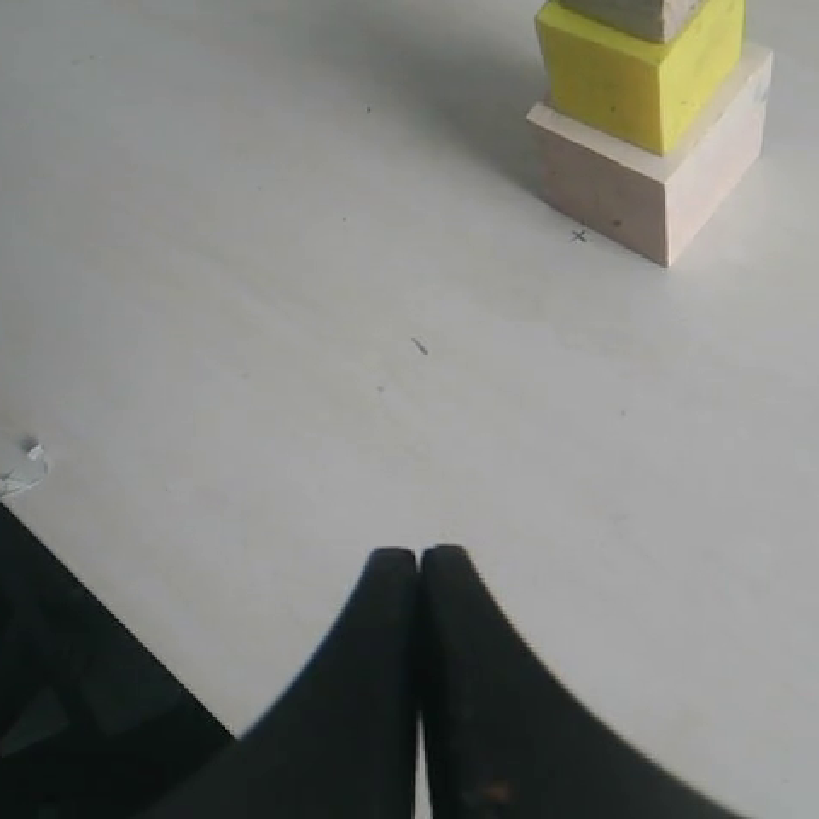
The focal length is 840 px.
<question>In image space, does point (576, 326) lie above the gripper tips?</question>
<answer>yes</answer>
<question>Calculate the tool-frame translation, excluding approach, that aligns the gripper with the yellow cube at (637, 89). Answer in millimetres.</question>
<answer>95 mm right / 64 mm up</answer>
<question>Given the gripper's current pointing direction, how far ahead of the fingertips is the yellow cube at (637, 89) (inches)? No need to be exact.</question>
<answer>about 10 in</answer>
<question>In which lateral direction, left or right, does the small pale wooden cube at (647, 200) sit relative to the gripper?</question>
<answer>right</answer>
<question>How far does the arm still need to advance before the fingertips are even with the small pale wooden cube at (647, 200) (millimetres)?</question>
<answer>about 301 mm</answer>
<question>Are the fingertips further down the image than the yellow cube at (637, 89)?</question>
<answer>yes</answer>
